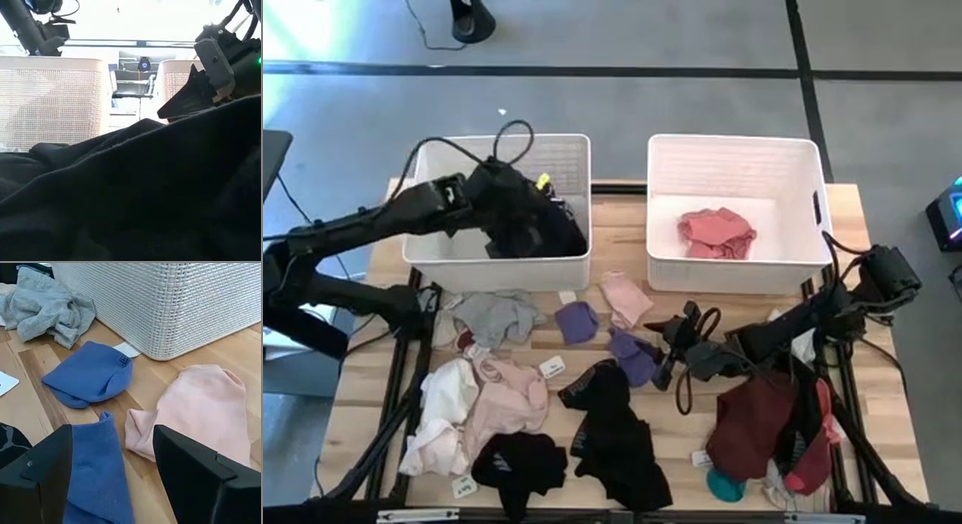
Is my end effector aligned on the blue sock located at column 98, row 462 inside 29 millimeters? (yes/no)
No.
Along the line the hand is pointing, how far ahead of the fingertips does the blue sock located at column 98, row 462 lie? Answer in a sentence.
Along the gripper's pointing direction, the blue sock located at column 98, row 462 lies ahead of the fingertips by 57 millimeters.
